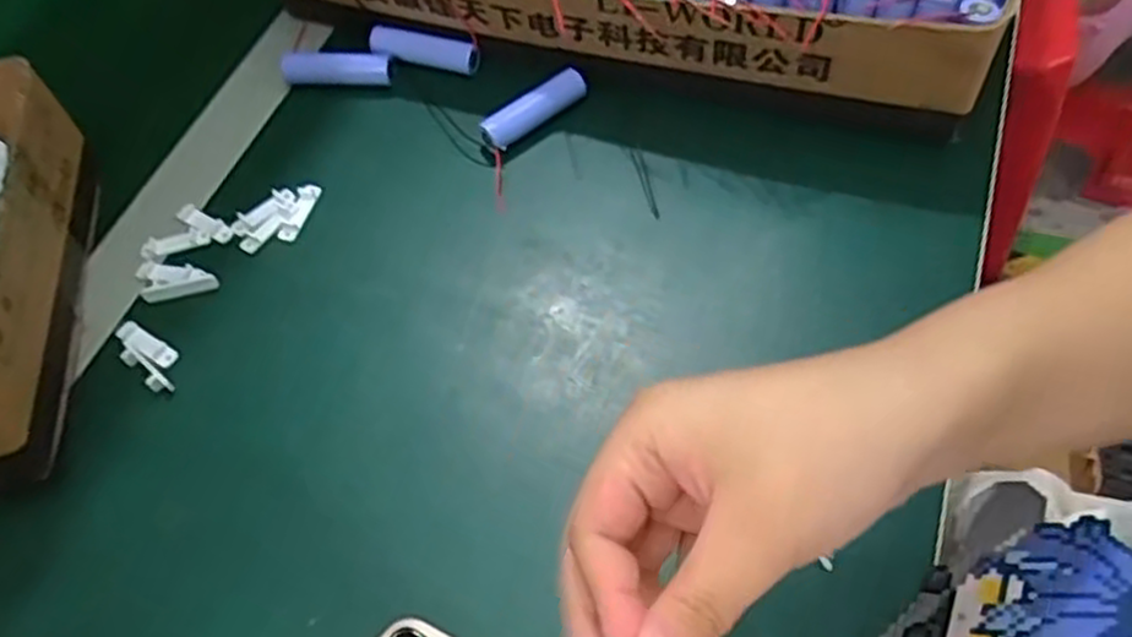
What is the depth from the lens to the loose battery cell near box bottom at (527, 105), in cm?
49.5
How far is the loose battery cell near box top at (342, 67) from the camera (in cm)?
52.4
